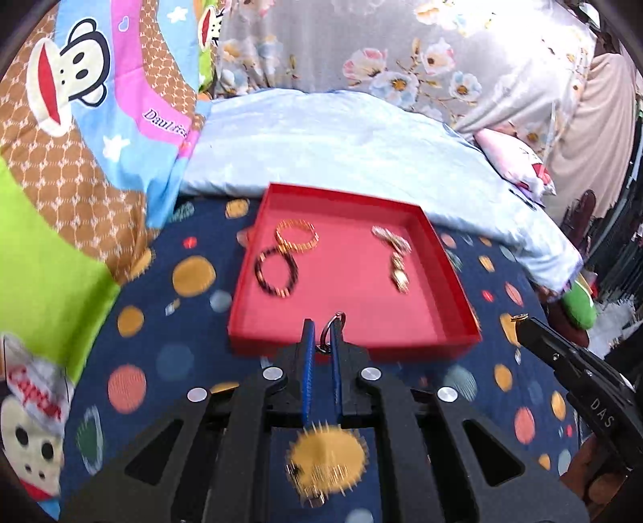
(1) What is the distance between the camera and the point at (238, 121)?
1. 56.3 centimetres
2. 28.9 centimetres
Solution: 1.
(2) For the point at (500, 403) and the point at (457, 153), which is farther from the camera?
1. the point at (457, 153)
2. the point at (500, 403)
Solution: 1.
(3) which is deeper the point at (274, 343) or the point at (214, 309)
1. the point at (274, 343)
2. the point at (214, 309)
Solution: 2.
